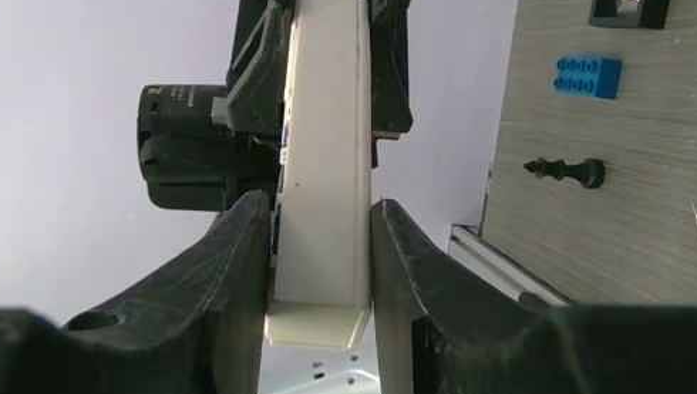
> Estimate depth: the spot at (461, 198).
approx. 79.6 centimeters
> In this picture, how far from the camera is the spot at (289, 269)?
approx. 13.4 centimeters
> How much further from the camera does the spot at (19, 14) appear to be than the spot at (667, 30)?
approx. 22.6 centimeters
> The spot at (78, 296) vs the spot at (283, 309): is the first one farther from the camera?
yes
> What's the straight distance from the spot at (283, 309) over to the spot at (78, 296)?
approx. 67.8 centimeters
> Please tell me the depth of the spot at (309, 306) as seen from the camera.
approx. 13.2 centimeters
> What is the true 3D distance from the spot at (19, 14) to the spot at (667, 30)?
approx. 64.4 centimeters
